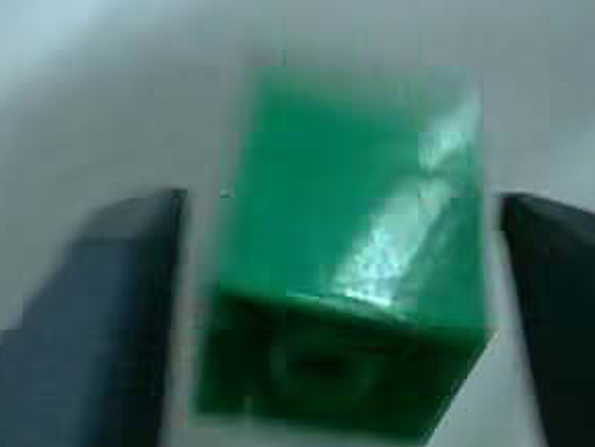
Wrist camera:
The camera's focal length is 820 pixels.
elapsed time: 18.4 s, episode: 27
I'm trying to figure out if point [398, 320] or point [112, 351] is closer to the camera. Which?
Point [112, 351]
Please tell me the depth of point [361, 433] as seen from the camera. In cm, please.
About 10.3 cm
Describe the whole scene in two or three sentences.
A glossy green block sits in the middle of the view, with a bright reflection on its top face and a darker side with a faint round mark facing the camera. Dark gripper fingers appear at the left and right edges. The background is a plain, pale grey surface, and the image is quite blurry.
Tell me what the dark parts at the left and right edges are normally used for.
Gripping and holding objects
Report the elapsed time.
18.4 s
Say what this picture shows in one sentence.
A blurry close-up shows a shiny green block between two dark gripper fingers, against a pale grey surface.
